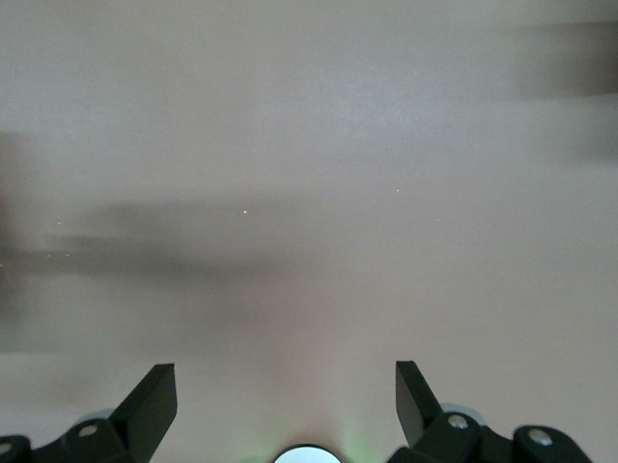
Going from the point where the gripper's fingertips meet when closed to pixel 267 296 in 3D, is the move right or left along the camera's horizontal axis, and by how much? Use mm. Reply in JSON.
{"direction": "left", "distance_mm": 63}

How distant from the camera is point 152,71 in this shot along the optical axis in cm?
55.5

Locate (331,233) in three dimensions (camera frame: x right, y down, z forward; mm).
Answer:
(33, 1, 607)

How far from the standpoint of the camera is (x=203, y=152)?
0.581m

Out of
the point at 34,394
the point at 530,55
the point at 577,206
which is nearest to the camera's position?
the point at 530,55

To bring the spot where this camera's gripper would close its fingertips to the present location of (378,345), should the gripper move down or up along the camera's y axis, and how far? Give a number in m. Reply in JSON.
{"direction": "down", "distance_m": 0.137}

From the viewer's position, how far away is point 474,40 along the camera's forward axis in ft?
1.760

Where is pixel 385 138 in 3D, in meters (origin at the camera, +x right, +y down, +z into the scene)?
(0.114, -0.145, 0.571)

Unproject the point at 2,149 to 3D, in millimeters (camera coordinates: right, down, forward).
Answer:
(-489, -133, 586)

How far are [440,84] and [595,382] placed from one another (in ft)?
1.931

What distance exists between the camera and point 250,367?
66.6 centimetres

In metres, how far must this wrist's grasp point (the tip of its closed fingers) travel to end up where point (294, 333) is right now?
0.499

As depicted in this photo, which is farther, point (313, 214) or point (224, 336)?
point (224, 336)

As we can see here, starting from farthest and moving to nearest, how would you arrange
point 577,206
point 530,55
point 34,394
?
point 34,394 → point 577,206 → point 530,55

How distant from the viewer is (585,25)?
1.734 feet

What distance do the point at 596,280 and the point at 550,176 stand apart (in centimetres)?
19.9

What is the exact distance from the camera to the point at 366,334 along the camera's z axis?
0.646 meters

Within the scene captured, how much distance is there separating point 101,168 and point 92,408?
1.483 ft

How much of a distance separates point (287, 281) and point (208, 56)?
36.8cm

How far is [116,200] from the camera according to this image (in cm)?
60.1

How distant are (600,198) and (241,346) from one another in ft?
2.086

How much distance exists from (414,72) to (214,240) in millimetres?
404

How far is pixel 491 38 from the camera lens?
53.5cm

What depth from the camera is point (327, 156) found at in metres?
0.579

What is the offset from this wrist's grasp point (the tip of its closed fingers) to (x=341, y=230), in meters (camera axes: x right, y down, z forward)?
(0.059, -0.065, 0.441)

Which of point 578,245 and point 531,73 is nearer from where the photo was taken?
point 531,73

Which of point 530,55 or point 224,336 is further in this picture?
point 224,336
